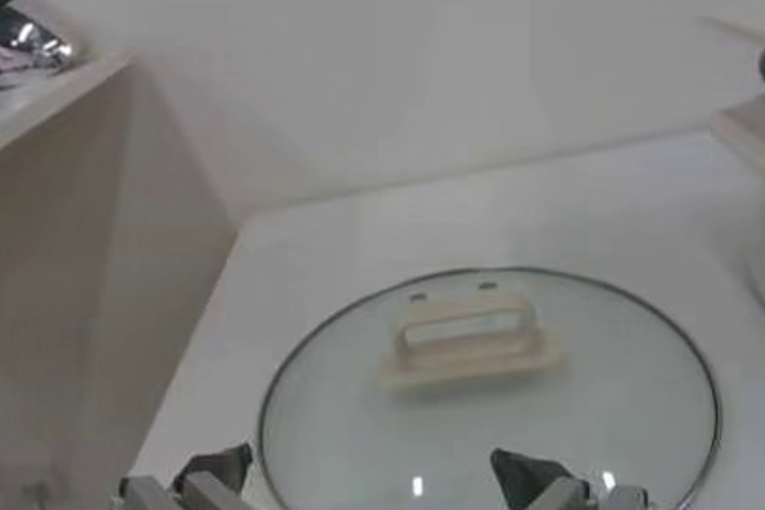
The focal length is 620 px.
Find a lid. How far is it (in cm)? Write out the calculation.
Location: (522, 361)
Edge pixels: (273, 385), (718, 404)
Span in pixels = sqrt((718 - 273)^2 + (404 - 385)^2) = 445 px
Real span ≈ 28.1 cm
Distance = focal length * real span / span in pixels = 620 * 28.1 / 445 = 39.2 cm
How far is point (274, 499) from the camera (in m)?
0.36
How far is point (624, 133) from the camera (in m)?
0.65
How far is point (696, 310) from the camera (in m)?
0.42
